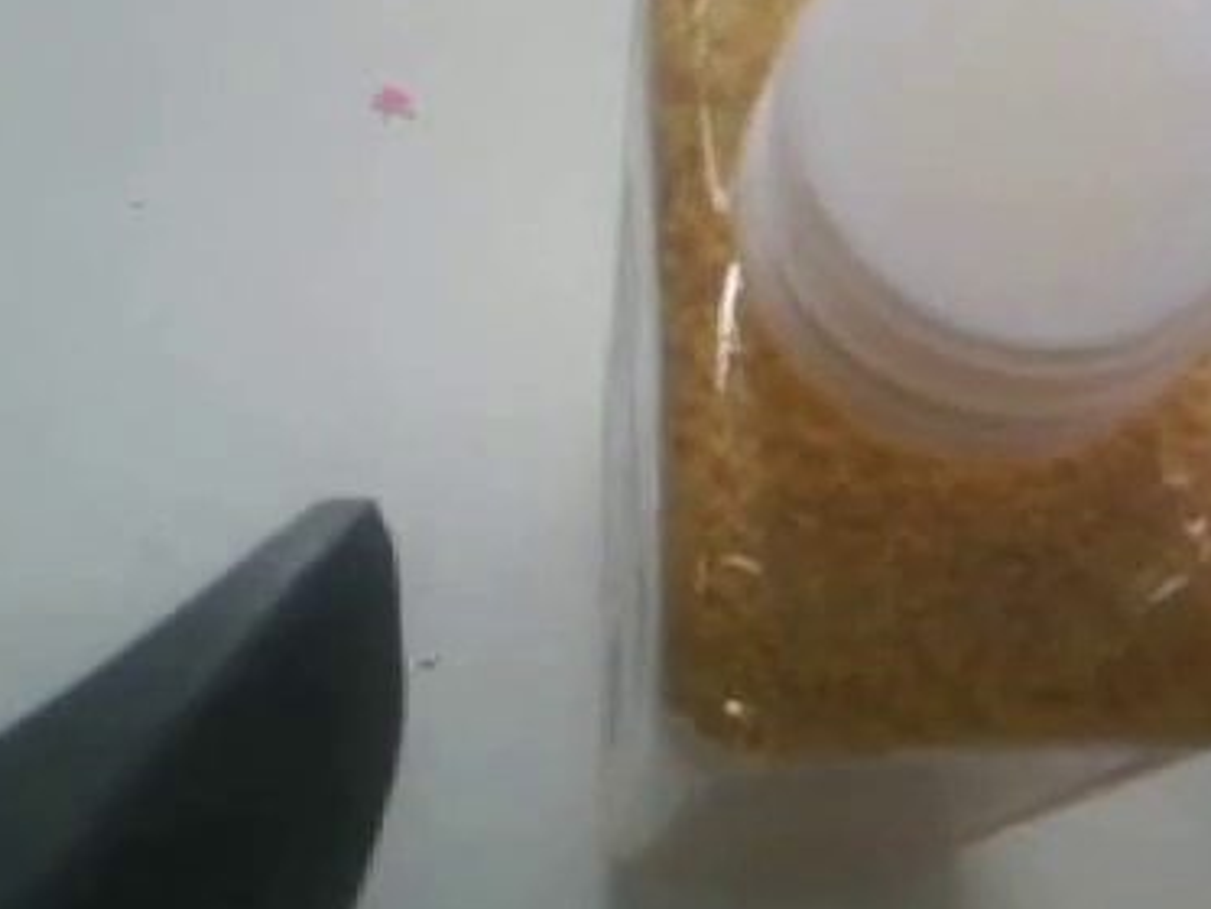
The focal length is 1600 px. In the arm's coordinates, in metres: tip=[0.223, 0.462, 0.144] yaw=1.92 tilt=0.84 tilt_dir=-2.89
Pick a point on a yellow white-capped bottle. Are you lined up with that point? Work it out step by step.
Yellow white-capped bottle: pixel (936, 498)
Spot straight below the gripper: (836, 659)
Gap right in the picture ≈ 0.008 m
Gap up in the picture ≈ 0.012 m
Picture right, in the arm's axes = (cos(yaw), sin(yaw)) = (cos(1.92), sin(1.92)) = (-0.342, 0.940)
Picture up, in the arm's axes = (-sin(yaw), cos(yaw)) = (-0.940, -0.342)
Move = gap right * picture right + gap up * picture up = 0.008 * (-0.342, 0.940) + 0.012 * (-0.940, -0.342) = (-0.014, 0.003) m
Target = tip + move = (0.223, 0.462) + (-0.014, 0.003) = (0.209, 0.465) m
Distance to move = sqrt((-0.014)^2 + 0.003^2) = 0.014 m
Lined up (within 0.02 m)? 0.014 < 0.02, so yes
